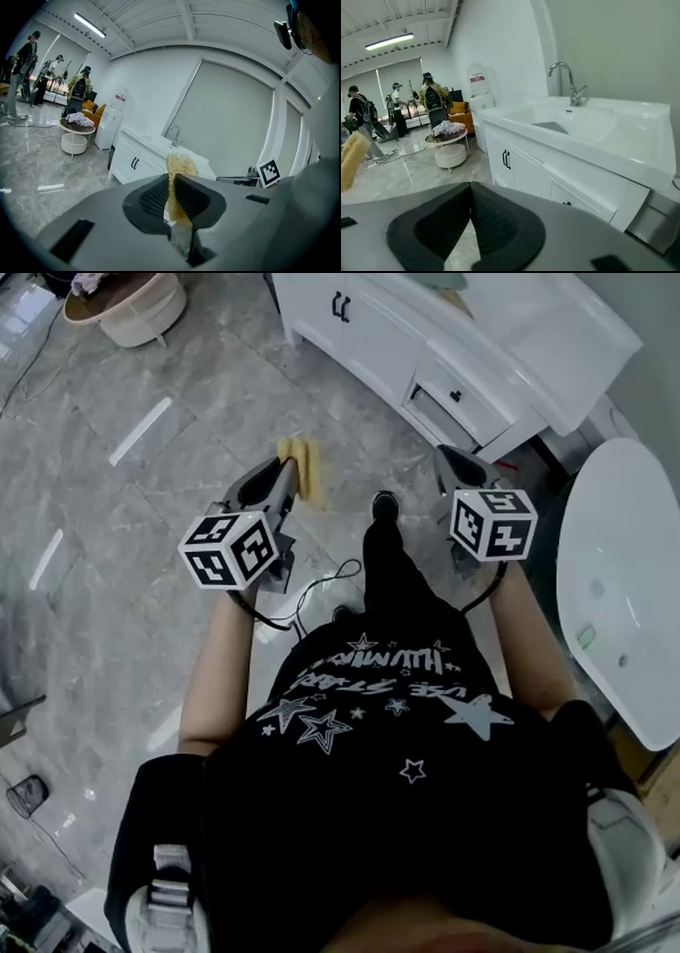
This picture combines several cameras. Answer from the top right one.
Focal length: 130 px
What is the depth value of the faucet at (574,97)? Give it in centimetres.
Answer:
The camera is separated from the faucet at (574,97) by 77.4 cm.
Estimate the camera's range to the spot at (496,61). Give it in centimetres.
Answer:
The spot at (496,61) has a depth from the camera of 151.4 cm.
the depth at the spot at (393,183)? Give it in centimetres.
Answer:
Looking through the camera, the spot at (393,183) is about 130.7 cm away.
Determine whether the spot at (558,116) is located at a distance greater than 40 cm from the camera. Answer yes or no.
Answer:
yes
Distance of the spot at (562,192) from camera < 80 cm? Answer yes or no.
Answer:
yes
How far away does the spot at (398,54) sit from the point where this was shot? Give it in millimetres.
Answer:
From the viewpoint of this photo, the spot at (398,54) is 2680 mm away.
